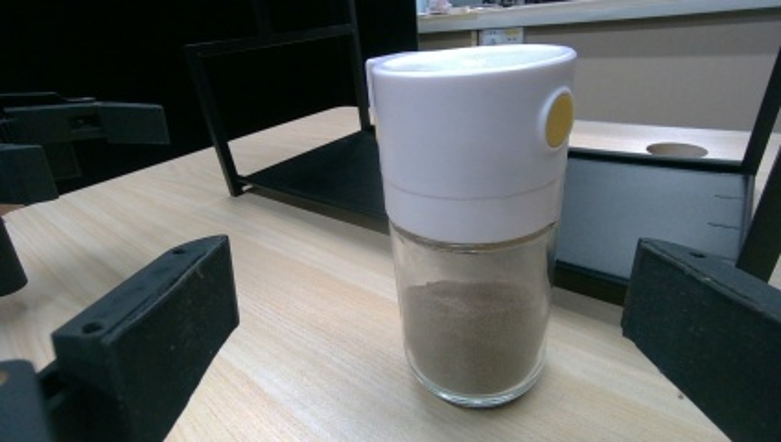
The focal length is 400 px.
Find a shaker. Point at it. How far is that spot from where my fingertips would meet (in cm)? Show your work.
Where the fingertips would meet: at (421, 244), depth: about 11.2 cm
Shaker: at (474, 221), depth: about 12.2 cm
Forward = object depth - fingertip depth = 12.2 - 11.2 = 1.0 cm
Right of the fingertips: about 1.7 cm
Down from the fingertips: about -0.6 cm
Straight-line distance = sqrt(forward^2 + right^2 + down^2) = sqrt(1.0^2 + 1.7^2 + (-0.6)^2) = 2.1 cm
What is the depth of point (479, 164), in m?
0.113
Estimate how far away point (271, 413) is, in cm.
18.3
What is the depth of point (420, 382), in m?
0.182
